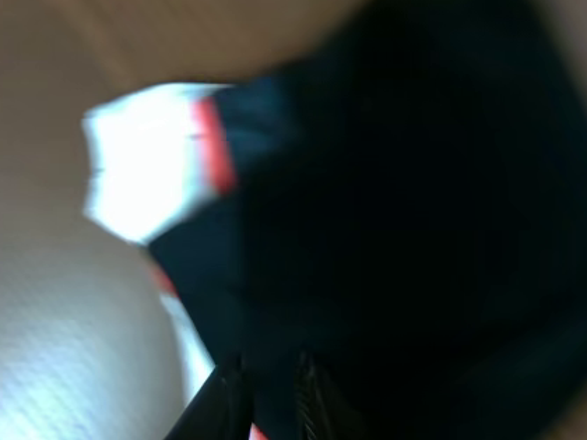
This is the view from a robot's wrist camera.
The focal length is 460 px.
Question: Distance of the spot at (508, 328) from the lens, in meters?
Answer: about 0.311 meters

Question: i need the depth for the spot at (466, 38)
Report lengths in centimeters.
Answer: about 30.9 centimeters

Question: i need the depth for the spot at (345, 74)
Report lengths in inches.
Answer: about 11.4 inches

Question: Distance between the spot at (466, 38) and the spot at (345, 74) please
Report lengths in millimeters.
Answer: about 91 millimeters

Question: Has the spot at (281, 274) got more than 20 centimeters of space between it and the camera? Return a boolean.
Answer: true

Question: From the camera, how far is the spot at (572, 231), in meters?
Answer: about 0.328 meters

